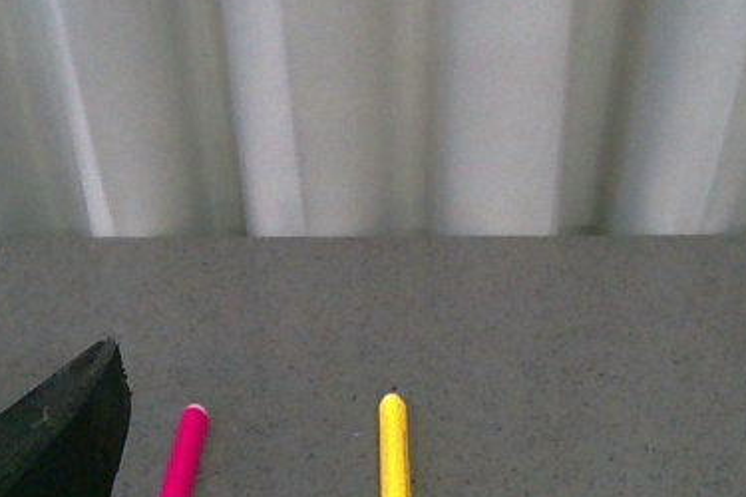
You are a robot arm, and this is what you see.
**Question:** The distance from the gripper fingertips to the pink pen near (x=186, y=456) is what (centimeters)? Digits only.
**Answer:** 37.0

